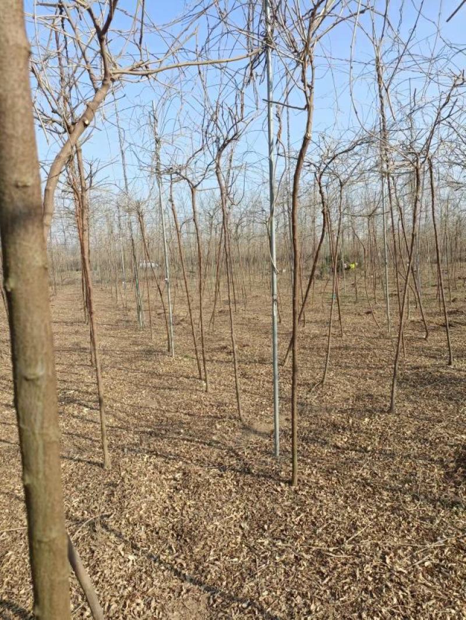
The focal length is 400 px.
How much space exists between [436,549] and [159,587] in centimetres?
141

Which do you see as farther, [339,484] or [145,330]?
[145,330]

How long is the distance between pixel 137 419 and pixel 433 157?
3768 millimetres

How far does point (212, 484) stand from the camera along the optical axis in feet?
9.11

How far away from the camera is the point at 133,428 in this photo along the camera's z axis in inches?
148

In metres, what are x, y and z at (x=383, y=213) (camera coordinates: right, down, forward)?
(1.82, -1.17, 4.86)

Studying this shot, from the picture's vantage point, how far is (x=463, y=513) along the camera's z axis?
2289 mm

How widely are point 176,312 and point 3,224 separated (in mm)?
10455

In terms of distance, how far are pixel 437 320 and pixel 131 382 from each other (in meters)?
5.76

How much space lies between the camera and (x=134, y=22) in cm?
154

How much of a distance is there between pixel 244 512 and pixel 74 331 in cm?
713

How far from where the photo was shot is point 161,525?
2391 millimetres

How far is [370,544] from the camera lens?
211cm

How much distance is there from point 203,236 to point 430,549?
16.9 meters

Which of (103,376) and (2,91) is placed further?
(103,376)

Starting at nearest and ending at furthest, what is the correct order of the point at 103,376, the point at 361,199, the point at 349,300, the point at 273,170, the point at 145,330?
the point at 273,170
the point at 103,376
the point at 145,330
the point at 349,300
the point at 361,199

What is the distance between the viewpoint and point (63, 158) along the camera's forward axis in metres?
1.26

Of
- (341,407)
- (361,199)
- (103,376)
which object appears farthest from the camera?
(361,199)

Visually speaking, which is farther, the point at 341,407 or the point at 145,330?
the point at 145,330

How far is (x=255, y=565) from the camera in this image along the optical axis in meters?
2.05

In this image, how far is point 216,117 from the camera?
340cm

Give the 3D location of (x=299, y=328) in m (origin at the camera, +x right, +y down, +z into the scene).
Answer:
(1.25, 0.34, 7.50)

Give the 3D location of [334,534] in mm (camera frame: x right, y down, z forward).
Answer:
(559, 1242, 2223)
